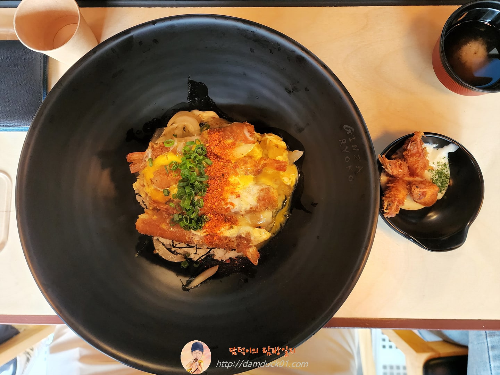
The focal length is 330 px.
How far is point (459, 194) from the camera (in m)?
0.37
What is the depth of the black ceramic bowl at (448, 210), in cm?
39.2
